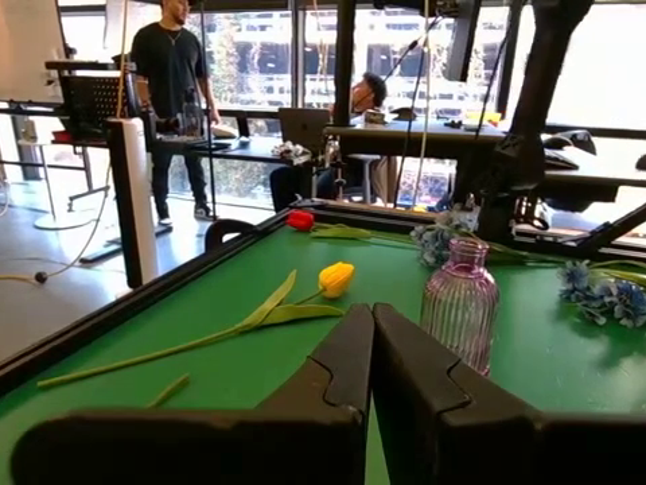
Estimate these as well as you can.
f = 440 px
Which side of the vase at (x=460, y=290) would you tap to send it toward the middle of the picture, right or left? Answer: right
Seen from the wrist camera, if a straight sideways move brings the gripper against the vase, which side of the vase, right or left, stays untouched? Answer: right
